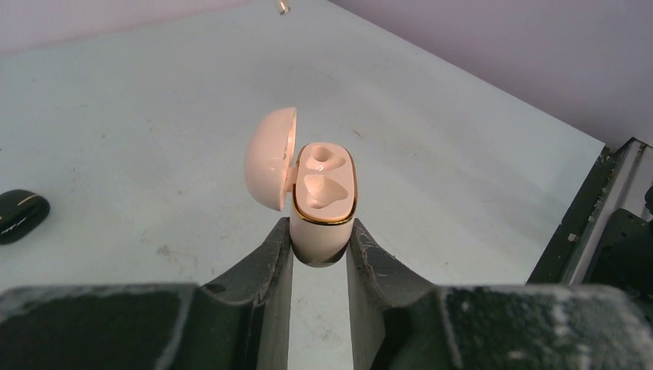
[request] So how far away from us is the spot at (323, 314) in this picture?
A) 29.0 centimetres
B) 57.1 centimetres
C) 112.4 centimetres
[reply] A
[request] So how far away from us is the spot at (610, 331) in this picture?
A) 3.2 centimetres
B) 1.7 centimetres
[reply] A
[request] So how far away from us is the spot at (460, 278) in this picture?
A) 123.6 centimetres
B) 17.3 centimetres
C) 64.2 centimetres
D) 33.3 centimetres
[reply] D
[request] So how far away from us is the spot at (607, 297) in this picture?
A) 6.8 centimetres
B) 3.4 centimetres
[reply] B
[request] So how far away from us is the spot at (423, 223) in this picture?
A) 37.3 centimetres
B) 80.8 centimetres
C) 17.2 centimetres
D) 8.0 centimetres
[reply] A
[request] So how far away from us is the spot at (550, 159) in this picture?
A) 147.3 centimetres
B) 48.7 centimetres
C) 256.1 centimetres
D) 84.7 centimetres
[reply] B
